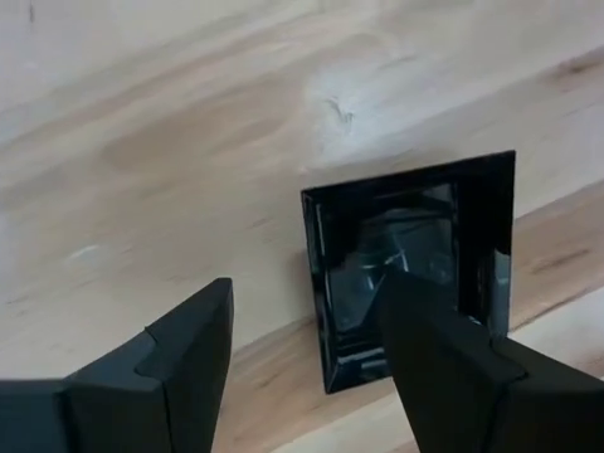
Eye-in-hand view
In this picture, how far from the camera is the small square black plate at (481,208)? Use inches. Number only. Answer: 4.7
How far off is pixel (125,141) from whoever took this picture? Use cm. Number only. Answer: 10.0
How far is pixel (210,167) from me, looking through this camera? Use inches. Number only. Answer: 4.2
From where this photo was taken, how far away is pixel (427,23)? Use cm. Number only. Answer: 11.6
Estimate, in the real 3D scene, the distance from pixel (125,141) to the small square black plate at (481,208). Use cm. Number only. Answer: 9.8
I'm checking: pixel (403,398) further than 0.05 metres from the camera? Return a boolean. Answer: true
